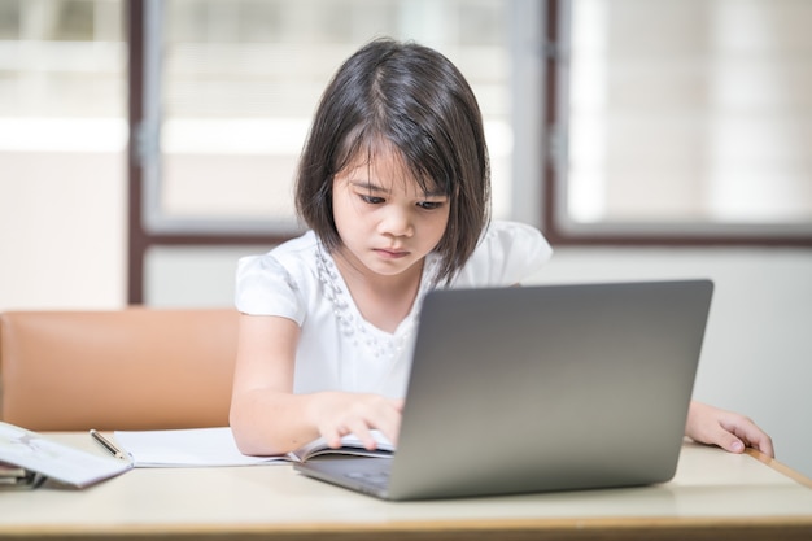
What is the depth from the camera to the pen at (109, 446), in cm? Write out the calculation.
Opposite edges: (90, 429), (124, 459)
Physical size across the view ≈ 5.2 cm
Apparent size = √((124 − 90)² + (459 − 429)²) = 45 px
Focal length ≈ 2360 px
Depth = focal length × physical size ÷ apparent size = 2360 × 5.2 ÷ 45 = 272.7 cm
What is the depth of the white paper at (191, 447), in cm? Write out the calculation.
Opposite edges: (131, 461), (287, 457)
Physical size across the view ≈ 17.8 cm
Apparent size = √((287 − 131)² + (461 − 457)²) = 156 px
Depth = focal length × physical size ÷ apparent size = 2360 × 17.8 ÷ 156 = 269.3 cm
